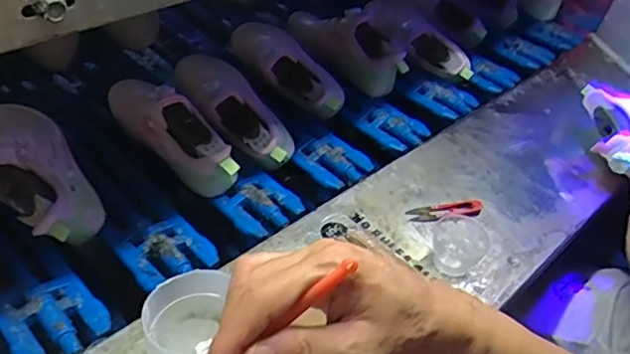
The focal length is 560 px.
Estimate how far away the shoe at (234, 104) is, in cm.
82.2
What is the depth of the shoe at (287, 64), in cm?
91.5
